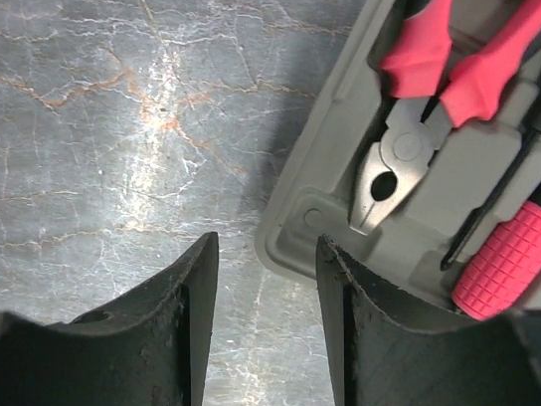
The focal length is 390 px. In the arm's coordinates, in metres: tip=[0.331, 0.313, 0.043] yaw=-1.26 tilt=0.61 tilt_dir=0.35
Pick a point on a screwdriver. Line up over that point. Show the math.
Screwdriver: at (522, 244)
Going straight down, the gripper lands at: (266, 236)
Gap right in the picture ≈ 0.101 m
Gap up in the picture ≈ -0.002 m
Picture right, in the arm's axes = (cos(yaw), sin(yaw)) = (cos(-1.26), sin(-1.26)) = (0.306, -0.952)
Picture up, in the arm's axes = (-sin(yaw), cos(yaw)) = (0.952, 0.306)
Move = gap right × picture right + gap up × picture up = 0.101 × (0.306, -0.952) + (-0.002) × (0.952, 0.306) = (0.029, -0.097) m
New position = tip + move = (0.331, 0.313) + (0.029, -0.097) = (0.360, 0.216) m
Length of the move = √(0.029² + (-0.097)²) = 0.101 m
Lined up to begin with (within 0.02 m)? 0.101 ≥ 0.02, so no
